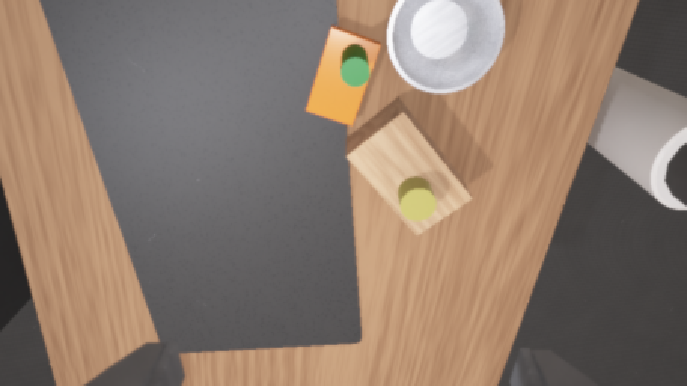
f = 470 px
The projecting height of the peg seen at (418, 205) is 2 centimeters.
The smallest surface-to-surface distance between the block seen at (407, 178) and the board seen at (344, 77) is 1 centimeter.
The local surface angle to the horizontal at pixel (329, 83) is 0 degrees.
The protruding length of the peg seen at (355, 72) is 6 centimeters.
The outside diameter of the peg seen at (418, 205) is 3 centimeters.
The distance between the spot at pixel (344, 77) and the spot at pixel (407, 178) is 11 centimeters.
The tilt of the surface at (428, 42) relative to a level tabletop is 0 degrees.
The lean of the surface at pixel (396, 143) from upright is 90 degrees.
